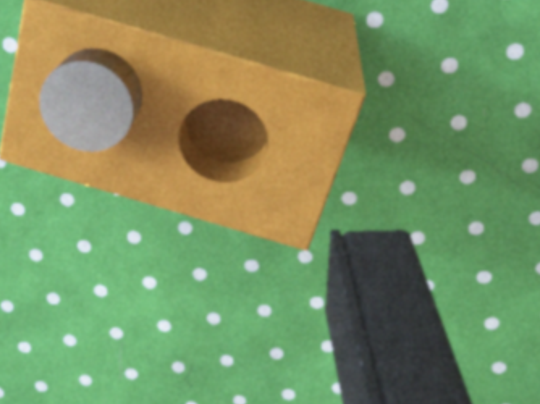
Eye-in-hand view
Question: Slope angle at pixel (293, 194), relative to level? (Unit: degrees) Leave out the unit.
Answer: 0

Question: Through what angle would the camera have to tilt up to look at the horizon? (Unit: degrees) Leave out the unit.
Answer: 63

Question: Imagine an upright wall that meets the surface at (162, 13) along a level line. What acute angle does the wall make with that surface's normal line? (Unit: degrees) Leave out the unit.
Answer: 90

